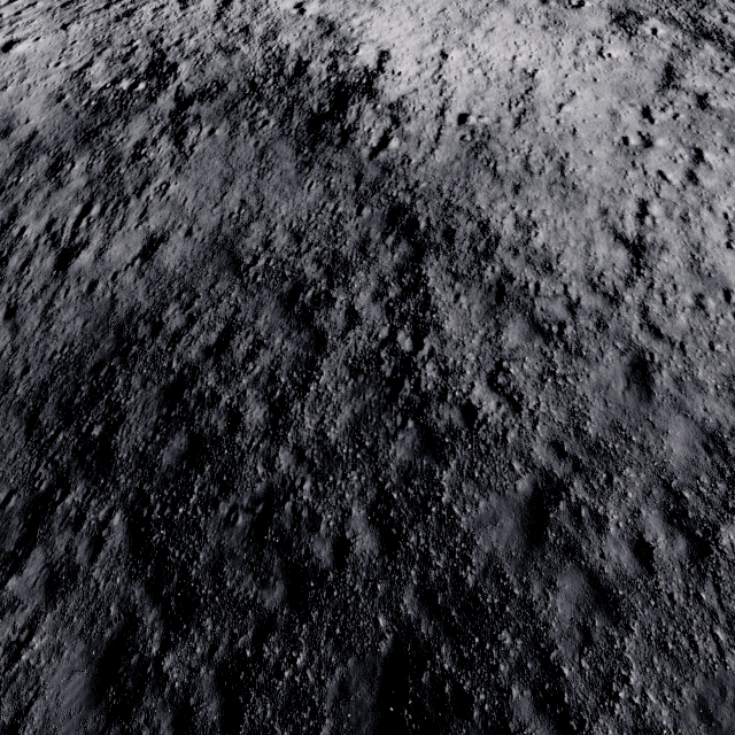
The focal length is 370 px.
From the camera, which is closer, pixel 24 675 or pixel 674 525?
pixel 674 525

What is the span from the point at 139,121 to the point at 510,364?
1787 centimetres

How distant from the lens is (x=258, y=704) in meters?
6.89

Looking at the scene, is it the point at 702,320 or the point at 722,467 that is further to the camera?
the point at 702,320

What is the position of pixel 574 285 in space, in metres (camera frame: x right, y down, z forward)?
(5.65, -2.24, 10.02)

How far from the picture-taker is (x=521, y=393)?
345 inches

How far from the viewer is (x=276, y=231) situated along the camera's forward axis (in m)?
12.0

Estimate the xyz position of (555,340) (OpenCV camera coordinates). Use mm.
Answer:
(4758, -684, 9312)

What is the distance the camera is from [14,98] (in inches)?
661

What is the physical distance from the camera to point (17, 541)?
29.1 ft

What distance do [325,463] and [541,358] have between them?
5867mm

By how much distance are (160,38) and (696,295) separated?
1029 inches

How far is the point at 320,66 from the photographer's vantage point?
55.1 ft

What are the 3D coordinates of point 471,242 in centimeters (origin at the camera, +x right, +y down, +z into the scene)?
(313, -376, 1108)

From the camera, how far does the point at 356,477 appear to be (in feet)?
27.5

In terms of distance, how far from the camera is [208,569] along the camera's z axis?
8023 mm

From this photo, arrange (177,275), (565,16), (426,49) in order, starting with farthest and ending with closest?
(565,16), (426,49), (177,275)

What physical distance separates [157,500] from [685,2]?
32.9 metres

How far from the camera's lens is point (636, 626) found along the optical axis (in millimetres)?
6527

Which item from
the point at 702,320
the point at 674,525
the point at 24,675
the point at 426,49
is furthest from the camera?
the point at 426,49

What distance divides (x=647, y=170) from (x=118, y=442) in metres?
18.1

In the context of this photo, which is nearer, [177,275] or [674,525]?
[674,525]

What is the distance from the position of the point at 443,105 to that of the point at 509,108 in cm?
255
